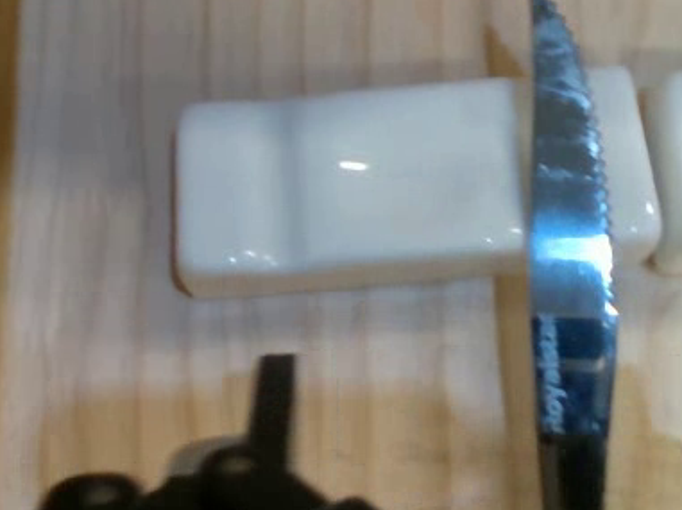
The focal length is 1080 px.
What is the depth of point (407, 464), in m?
0.24
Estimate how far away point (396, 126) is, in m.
0.24
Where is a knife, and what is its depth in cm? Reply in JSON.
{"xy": [571, 287], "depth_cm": 22.6}
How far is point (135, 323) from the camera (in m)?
0.26
